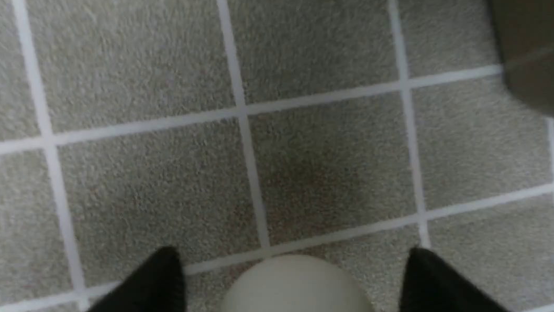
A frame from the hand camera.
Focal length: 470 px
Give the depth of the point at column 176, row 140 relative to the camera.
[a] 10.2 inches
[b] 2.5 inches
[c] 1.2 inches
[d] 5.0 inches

d

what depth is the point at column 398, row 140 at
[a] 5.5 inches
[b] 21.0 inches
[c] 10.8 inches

a

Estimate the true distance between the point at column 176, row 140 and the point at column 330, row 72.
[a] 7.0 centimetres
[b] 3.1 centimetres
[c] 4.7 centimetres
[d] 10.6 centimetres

c

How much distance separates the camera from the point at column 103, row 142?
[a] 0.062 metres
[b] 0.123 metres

b

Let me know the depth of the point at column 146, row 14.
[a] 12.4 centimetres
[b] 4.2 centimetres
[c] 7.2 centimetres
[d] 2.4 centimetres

a

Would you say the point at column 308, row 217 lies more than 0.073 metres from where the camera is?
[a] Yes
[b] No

a

